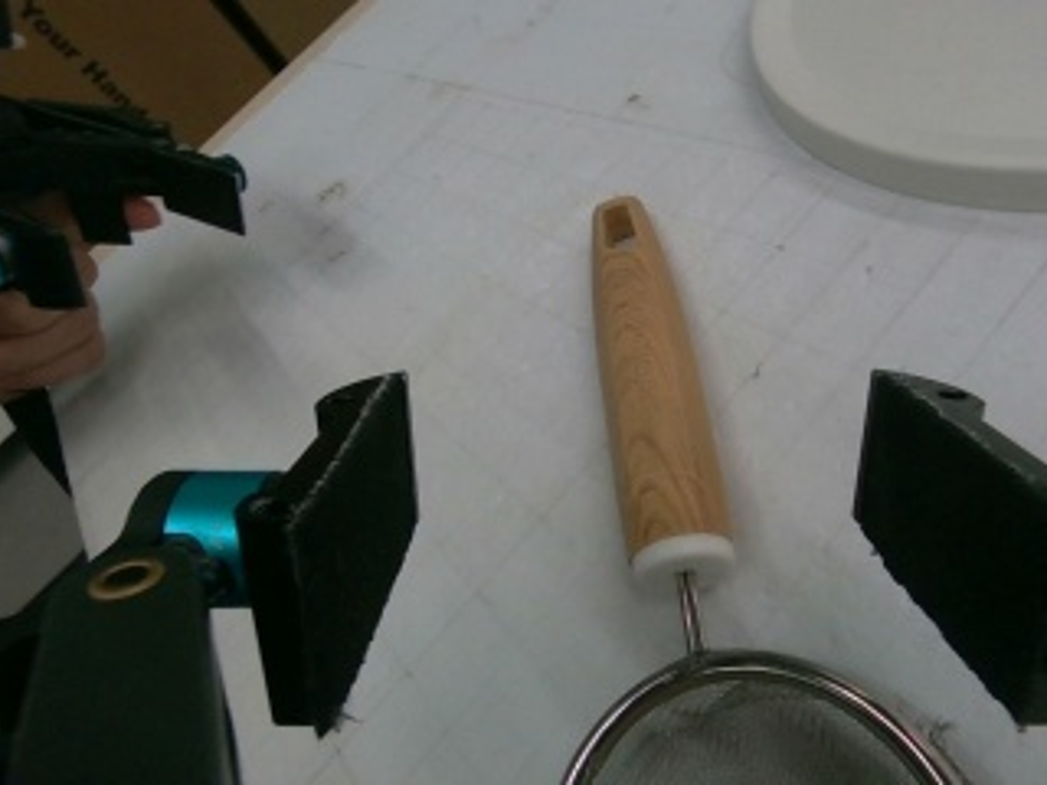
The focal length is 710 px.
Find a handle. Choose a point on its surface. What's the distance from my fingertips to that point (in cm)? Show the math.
Where the fingertips would meet: at (618, 433), depth ≈ 11.2 cm
Handle: at (672, 492), depth ≈ 14.0 cm
Ahead = object depth - fingertip depth = 14.0 - 11.2 = 2.8 cm
Right of the fingertips ≈ 1.3 cm
Down from the fingertips ≈ 1.3 cm
Distance = √(ahead² + right² + down²) = √(2.8² + 1.3² + 1.3²) = 3.3 cm
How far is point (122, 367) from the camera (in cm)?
33.8
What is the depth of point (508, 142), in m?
0.288
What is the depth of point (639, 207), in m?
0.209
